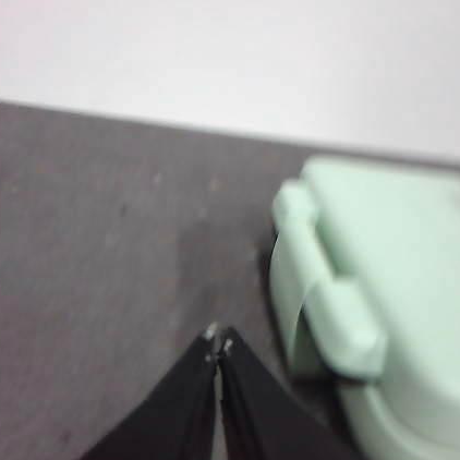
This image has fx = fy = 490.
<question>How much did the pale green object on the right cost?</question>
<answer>The photo can't tell me what the pale green object cost.</answer>
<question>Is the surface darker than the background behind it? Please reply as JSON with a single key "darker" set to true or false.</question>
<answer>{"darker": true}</answer>
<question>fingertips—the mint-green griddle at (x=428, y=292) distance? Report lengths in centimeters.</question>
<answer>16.7cm</answer>
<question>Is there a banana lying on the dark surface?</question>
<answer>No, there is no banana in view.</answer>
